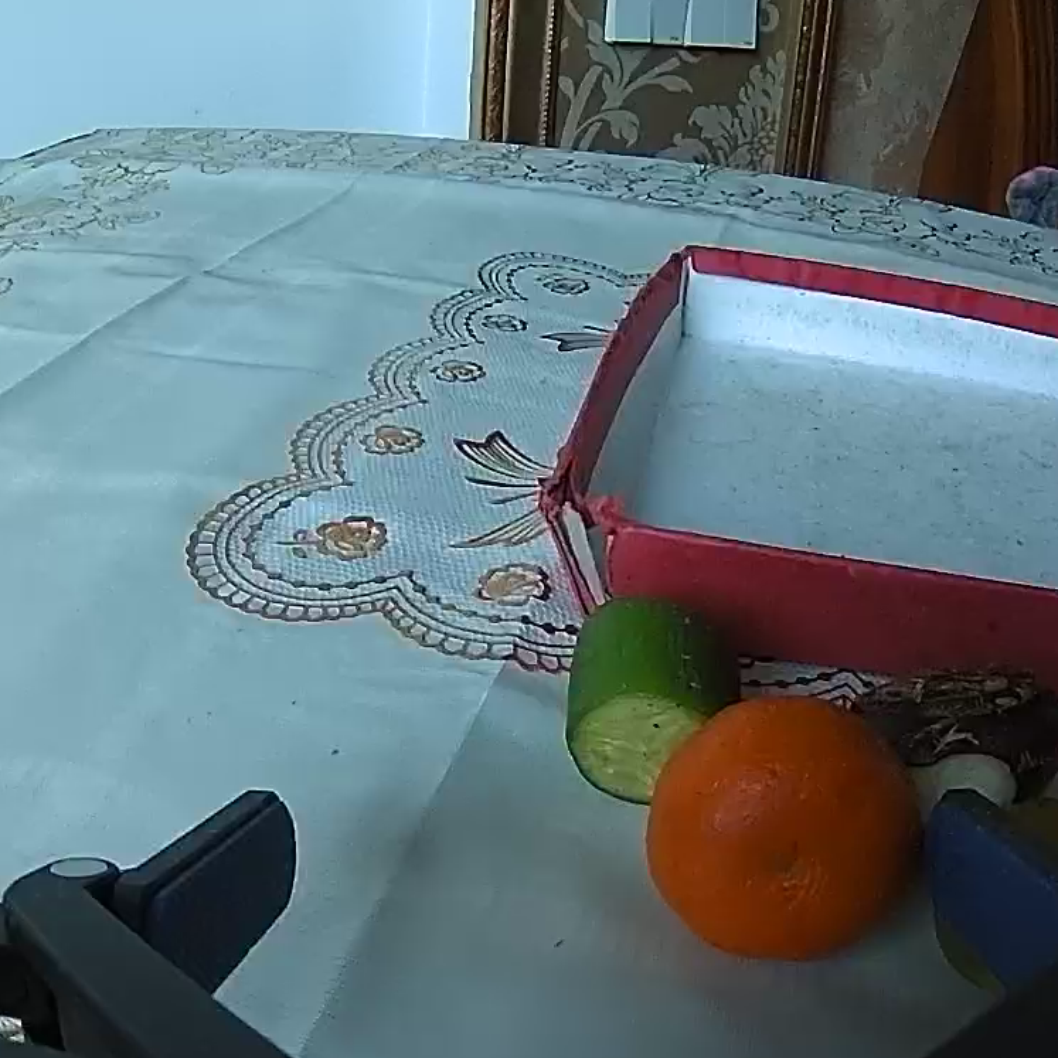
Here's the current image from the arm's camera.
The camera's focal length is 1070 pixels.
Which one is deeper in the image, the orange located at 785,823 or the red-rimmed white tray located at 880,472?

The red-rimmed white tray

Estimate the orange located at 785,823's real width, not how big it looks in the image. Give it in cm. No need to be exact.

Approx. 4 cm

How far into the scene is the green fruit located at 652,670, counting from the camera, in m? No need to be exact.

Approx. 0.18 m

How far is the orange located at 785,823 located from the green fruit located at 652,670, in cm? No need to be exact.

Approx. 4 cm

